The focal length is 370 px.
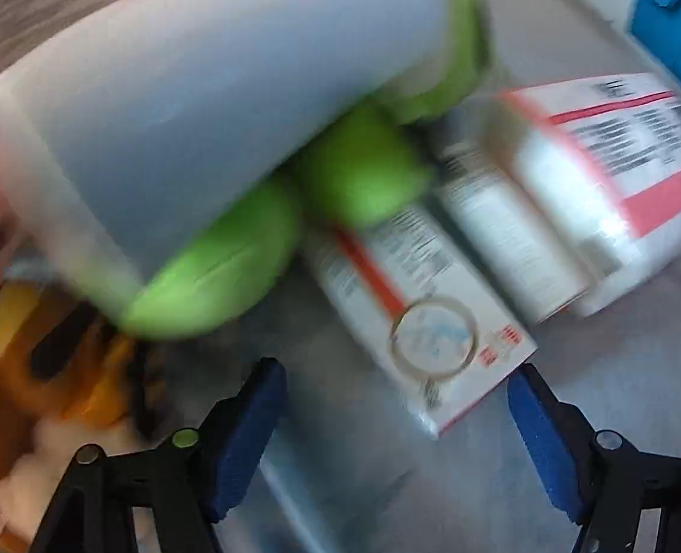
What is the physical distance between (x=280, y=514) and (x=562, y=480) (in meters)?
0.08

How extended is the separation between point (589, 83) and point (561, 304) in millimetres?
90

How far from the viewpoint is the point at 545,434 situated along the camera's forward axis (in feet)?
0.23

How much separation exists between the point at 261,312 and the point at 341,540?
7.9 centimetres

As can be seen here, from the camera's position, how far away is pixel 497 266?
101 millimetres

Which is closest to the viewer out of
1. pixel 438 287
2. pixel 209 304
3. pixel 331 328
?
pixel 209 304

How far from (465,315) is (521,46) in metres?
0.20

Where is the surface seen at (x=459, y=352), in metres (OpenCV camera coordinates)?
(0.031, 0.021, 0.093)

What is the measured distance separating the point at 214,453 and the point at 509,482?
3.36 inches

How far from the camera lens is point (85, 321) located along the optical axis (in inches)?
3.28

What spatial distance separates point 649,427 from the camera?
90mm

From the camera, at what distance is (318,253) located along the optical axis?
0.11 m

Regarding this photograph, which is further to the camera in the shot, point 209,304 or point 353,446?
point 353,446

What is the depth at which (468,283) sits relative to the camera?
0.322 feet

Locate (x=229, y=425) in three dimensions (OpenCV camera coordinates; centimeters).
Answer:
(-2.8, 3.6, 8.1)

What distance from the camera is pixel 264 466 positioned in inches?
4.00

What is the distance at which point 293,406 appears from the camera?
0.359 ft

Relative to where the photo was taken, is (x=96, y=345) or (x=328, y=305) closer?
(x=96, y=345)

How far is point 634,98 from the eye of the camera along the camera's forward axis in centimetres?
9.9

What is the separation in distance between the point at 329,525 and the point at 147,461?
0.06m

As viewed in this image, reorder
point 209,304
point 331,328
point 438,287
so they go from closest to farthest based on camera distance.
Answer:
point 209,304
point 438,287
point 331,328

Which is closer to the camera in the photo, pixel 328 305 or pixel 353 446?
pixel 353 446

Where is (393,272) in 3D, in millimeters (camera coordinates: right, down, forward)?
(15, -1, 102)
